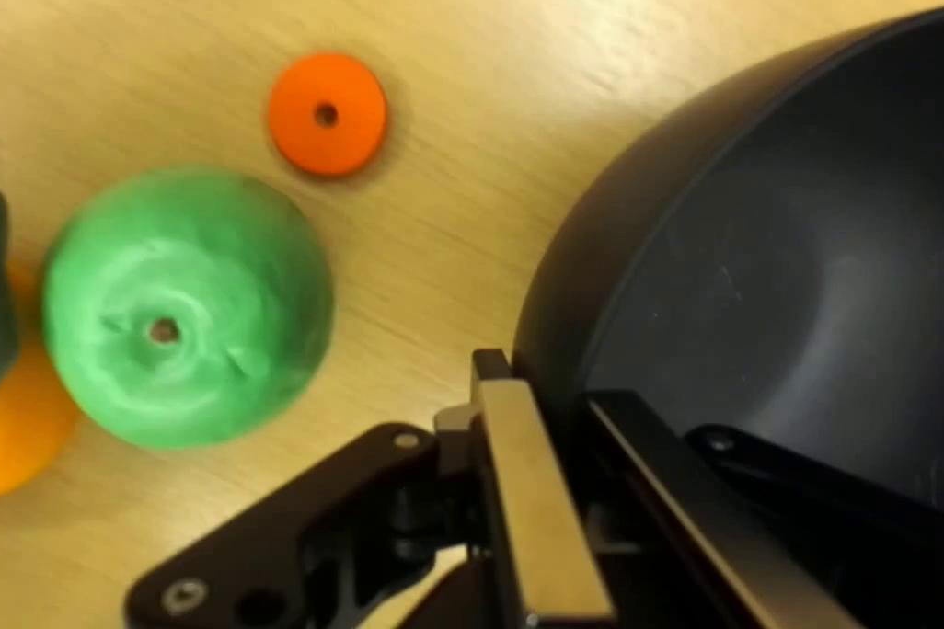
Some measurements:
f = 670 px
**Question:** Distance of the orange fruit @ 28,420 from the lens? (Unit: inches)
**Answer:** The orange fruit @ 28,420 sits about 7.5 in away.

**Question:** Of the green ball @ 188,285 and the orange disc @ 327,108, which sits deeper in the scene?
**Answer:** The farther one is the orange disc.

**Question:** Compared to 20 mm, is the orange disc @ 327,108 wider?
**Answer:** yep

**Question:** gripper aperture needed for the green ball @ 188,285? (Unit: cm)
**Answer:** Something like 7.0 cm.

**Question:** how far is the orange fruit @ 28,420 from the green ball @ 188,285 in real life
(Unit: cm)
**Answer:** About 7.3 cm.

